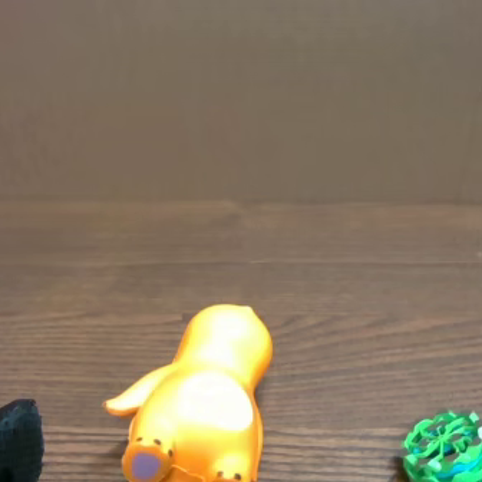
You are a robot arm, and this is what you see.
How far in front of the end effector tip, along its axis, is the orange toy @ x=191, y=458?
Answer: Around 8.3 cm forward.
From the jaws, how far left or right is the orange toy?
Answer: Approximately 3.7 cm left.
How far is the orange toy from the tool's pointing line, up or down, in the wrist camera image?
Answer: Target offset 10.7 cm down.
